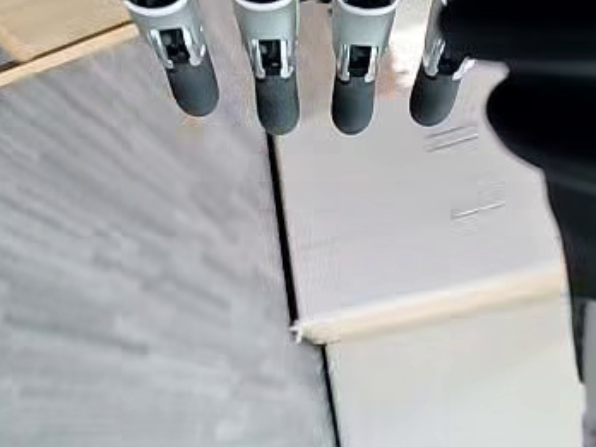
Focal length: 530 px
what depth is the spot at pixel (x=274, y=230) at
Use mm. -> 2138 mm.
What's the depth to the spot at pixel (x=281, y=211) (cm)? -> 224.3 cm.
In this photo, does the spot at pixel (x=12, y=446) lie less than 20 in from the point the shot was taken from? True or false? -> False.
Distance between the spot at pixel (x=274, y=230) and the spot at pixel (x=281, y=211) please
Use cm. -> 13.2 cm.
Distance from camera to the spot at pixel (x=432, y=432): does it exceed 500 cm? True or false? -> False.
